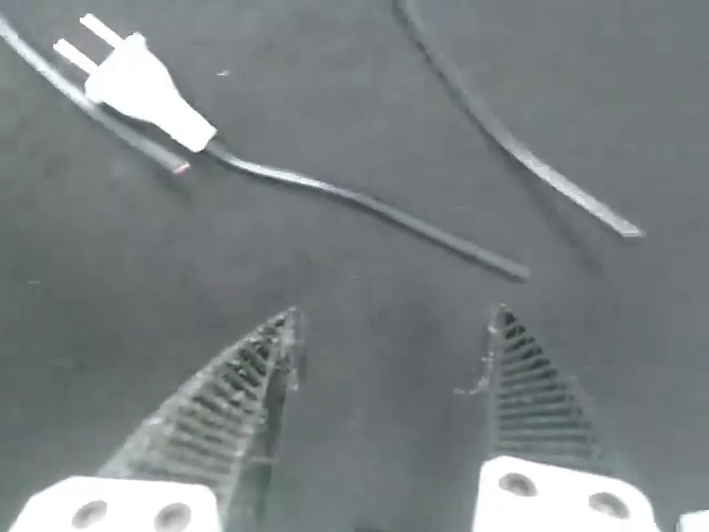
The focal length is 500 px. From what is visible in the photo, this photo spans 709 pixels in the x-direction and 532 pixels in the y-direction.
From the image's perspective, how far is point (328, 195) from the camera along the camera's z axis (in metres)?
0.187

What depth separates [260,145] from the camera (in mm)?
185

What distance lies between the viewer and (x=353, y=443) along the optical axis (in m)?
0.190

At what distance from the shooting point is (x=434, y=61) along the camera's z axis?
0.185 m

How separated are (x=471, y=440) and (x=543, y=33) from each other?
156 millimetres

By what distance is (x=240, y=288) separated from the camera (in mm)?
186

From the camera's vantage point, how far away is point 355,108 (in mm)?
187

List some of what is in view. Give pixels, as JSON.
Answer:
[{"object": "loose black wire", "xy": [510, 137]}]

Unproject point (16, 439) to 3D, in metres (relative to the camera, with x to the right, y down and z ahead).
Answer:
(-0.127, 0.063, 0.181)

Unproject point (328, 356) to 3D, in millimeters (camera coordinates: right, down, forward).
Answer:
(-14, 34, 189)

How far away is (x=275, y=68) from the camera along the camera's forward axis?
0.183 metres

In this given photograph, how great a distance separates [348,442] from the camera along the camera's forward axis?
0.190m

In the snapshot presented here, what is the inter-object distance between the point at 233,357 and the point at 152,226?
95 millimetres

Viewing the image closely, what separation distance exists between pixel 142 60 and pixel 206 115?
0.027m

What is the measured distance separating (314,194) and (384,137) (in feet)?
0.112

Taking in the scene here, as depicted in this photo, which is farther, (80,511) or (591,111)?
(591,111)

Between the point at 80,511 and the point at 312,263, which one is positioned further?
the point at 312,263
